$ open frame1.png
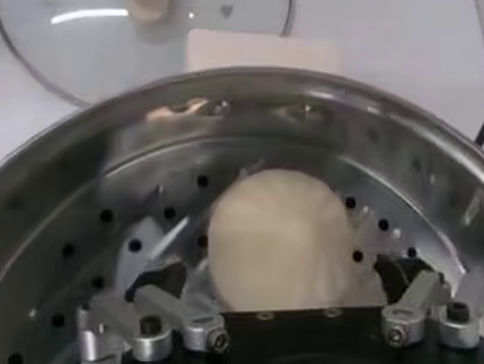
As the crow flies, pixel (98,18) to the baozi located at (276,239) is 29 cm.
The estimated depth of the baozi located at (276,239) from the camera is 25 cm.
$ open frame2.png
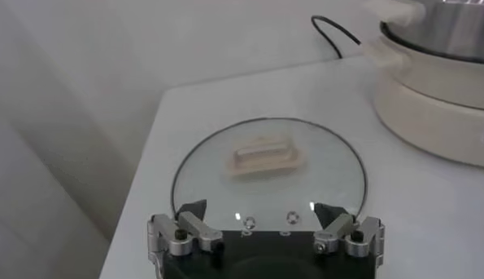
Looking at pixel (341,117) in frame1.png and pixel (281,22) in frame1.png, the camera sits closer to pixel (341,117) in frame1.png.
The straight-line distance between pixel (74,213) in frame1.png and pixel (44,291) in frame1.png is 4 cm.
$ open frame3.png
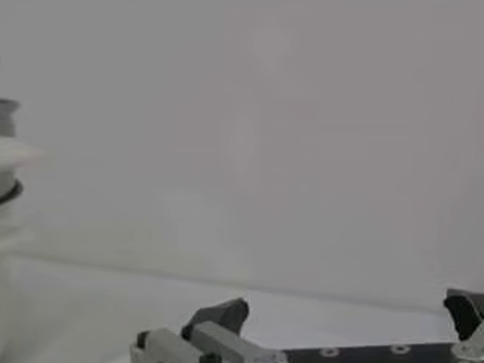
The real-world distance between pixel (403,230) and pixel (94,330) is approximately 37 cm.
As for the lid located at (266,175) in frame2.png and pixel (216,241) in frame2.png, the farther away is the lid located at (266,175) in frame2.png.
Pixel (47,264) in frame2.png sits 58 cm from the camera.
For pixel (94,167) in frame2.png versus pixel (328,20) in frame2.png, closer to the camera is pixel (328,20) in frame2.png.
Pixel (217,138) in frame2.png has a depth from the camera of 48 cm.
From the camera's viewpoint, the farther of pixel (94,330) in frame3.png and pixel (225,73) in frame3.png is pixel (225,73) in frame3.png.
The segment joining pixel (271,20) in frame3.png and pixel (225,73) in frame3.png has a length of 9 cm.
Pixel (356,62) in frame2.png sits 65 cm from the camera.
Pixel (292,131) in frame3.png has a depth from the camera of 61 cm.
